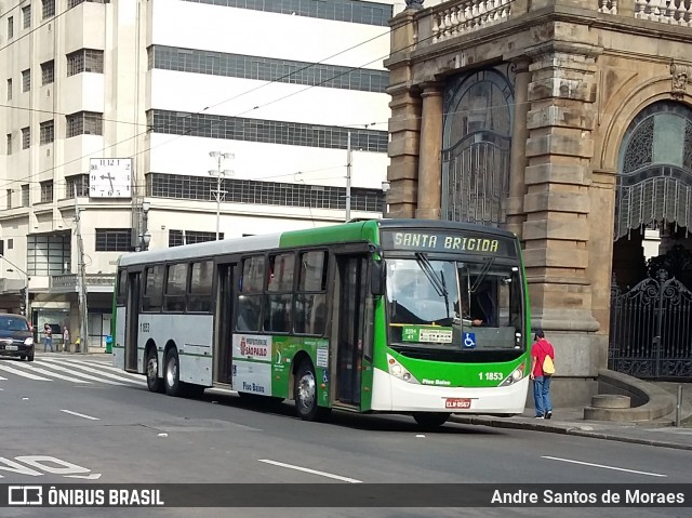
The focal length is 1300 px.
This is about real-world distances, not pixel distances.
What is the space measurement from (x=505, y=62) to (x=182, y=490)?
17.5 m

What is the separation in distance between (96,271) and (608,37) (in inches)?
1924

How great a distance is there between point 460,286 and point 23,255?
6125cm

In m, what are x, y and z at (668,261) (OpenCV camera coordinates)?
(7.70, 0.05, 30.95)

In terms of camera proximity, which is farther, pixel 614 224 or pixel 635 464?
pixel 614 224

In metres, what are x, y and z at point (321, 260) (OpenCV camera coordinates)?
(-0.41, 0.02, 21.86)

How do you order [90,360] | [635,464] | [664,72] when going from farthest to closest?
[90,360] → [664,72] → [635,464]

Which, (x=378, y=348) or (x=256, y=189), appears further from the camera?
(x=256, y=189)

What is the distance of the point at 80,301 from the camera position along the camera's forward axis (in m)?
69.3

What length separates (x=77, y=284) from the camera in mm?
70938

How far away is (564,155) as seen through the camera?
85.0 feet

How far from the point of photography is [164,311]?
28891 millimetres

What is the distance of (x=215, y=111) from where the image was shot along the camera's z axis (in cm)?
6900

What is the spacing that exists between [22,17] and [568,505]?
72.0 metres

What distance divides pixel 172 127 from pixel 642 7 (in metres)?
43.9

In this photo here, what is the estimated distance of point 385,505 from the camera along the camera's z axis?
1135cm

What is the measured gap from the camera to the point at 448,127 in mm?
29969

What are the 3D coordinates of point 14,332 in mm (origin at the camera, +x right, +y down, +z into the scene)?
(-12057, 2675, 47188)

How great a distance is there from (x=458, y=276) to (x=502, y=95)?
8.95 meters

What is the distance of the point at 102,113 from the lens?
71000 millimetres

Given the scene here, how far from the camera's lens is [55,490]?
11.9 metres

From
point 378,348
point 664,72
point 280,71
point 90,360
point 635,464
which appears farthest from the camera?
point 280,71

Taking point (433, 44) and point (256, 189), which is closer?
point (433, 44)
